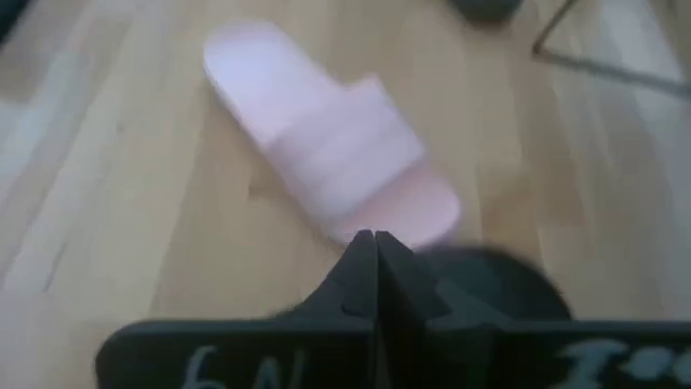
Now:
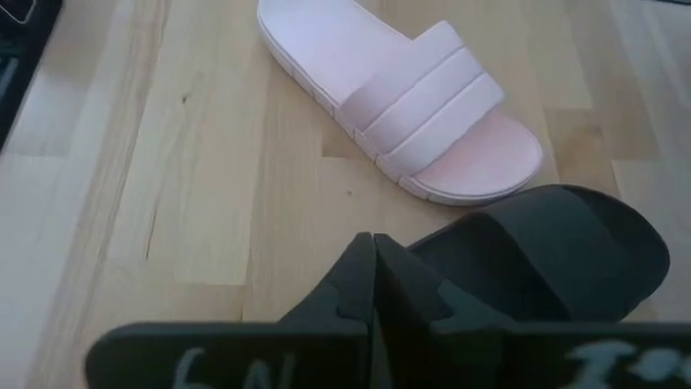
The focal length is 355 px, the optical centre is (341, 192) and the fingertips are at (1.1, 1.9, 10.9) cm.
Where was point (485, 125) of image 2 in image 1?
[409, 178]
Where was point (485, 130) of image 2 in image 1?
[408, 182]
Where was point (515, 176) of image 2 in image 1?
[430, 231]
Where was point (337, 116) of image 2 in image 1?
[267, 156]
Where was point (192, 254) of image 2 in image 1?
[97, 288]
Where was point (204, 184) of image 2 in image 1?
[123, 215]
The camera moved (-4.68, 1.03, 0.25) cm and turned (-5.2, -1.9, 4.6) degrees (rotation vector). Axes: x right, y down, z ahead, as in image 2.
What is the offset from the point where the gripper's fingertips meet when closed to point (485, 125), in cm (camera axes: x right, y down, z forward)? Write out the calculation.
In image 1: (409, 178)
Lens distortion: small
With the camera's turn undone = (409, 178) rotated by (5.2, 1.9, -4.6) degrees = (419, 139)
Shift in x = 419 − 485 = -66 px
Pixels from centre = 419 − 341 = 78 px
Depth = (focal length × move right − pixels from centre × move ahead) ÷ shift = (355 × (-4.68) − 78 × 0.25) ÷ (-66) = (-1661.4 − 19.5) ÷ (-66) = -1680.9 ÷ (-66) = 25.5 cm
Right of the camera = (x − centre x) × depth ÷ focal length = (485 − 341) × 25.5 ÷ 355 = 10.3 cm
Down from the camera = (y − centre y) × depth ÷ focal length = (125 − 192) × 25.5 ÷ 355 = -4.8 cm
Offset = (right, down, depth) − fingertips = (10.3, -4.8, 25.5) − (1.1, 1.9, 10.9) = (9.2, -6.7, 14.6) cm
Would the fingertips close on that exact spot? no
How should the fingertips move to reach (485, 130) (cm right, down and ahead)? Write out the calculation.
In image 1: (408, 182)
Lens distortion: small
With the camera's turn undone = (408, 182) rotated by (5.2, 1.9, -4.6) degrees = (418, 144)
Shift in x = 418 − 485 = -67 px
Pixels from centre = 418 − 341 = 77 px
Depth = (focal length × move right − pixels from centre × move ahead) ÷ shift = (355 × (-4.68) − 77 × 0.25) ÷ (-67) = (-1661.4 − 19.25) ÷ (-67) = -1680.65 ÷ (-67) = 25.1 cm
Right of the camera = (x − centre x) × depth ÷ focal length = (485 − 341) × 25.1 ÷ 355 = 10.2 cm
Down from the camera = (y − centre y) × depth ÷ focal length = (130 − 192) × 25.1 ÷ 355 = -4.4 cm
Offset = (right, down, depth) − fingertips = (10.2, -4.4, 25.1) − (1.1, 1.9, 10.9) = (9.1, -6.3, 14.2) cm
Would the fingertips close on that exact spot? no
